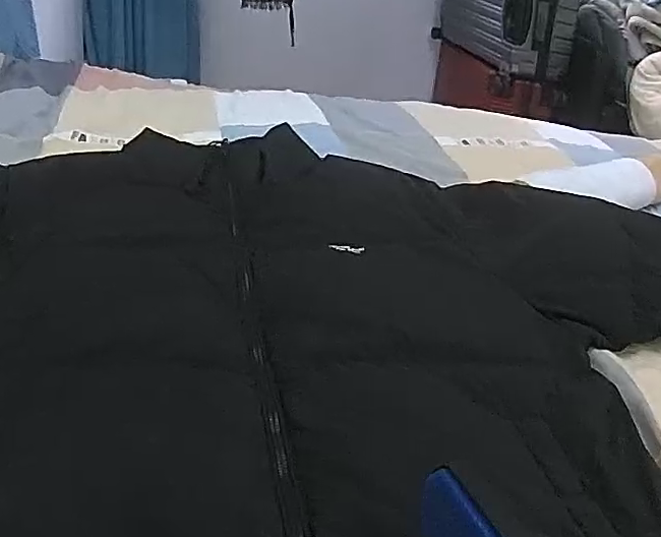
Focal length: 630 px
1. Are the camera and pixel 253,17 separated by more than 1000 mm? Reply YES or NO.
YES
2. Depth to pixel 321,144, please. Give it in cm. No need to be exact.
roughly 85 cm
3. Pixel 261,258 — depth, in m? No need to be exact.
roughly 0.56 m
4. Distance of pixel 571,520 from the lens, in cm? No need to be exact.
roughly 36 cm
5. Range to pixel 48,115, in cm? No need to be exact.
roughly 81 cm
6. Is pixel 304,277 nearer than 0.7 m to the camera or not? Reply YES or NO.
YES
